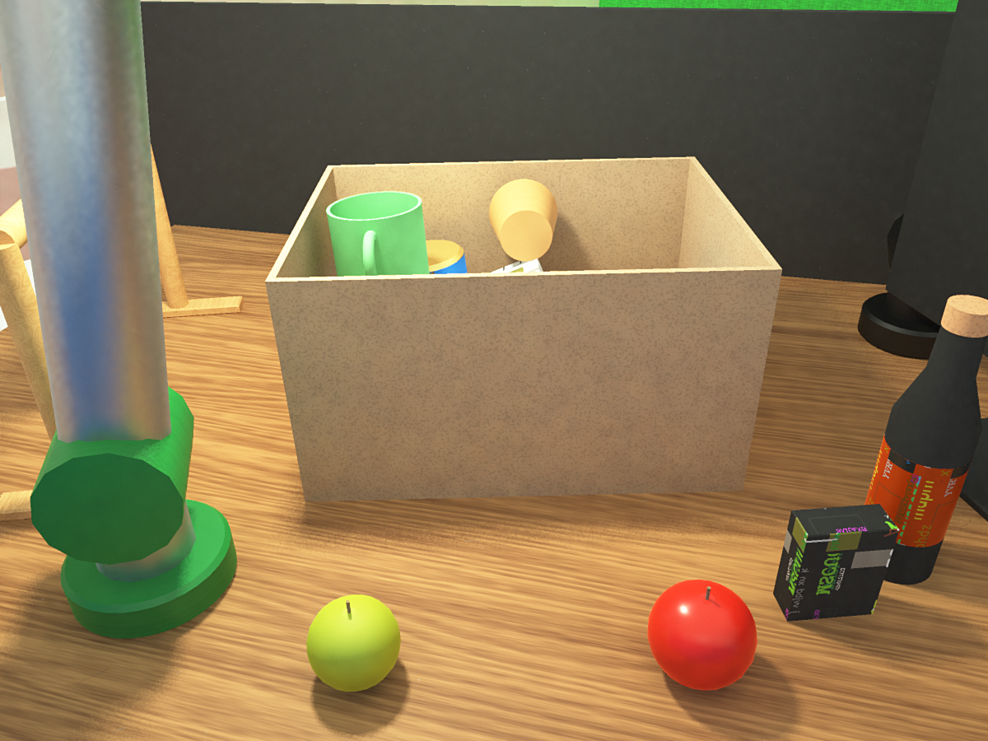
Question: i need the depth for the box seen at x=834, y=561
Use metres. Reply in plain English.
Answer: Roughly 0.579 m from the viewpoint.

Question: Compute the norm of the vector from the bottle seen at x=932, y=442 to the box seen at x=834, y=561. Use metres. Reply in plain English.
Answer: Around 0.109 m, point to point.

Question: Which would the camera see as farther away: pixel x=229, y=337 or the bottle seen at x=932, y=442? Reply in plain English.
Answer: Pixel x=229, y=337 is the farther one.

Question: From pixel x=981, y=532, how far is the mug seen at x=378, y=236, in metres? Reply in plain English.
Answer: 0.580 m or so.

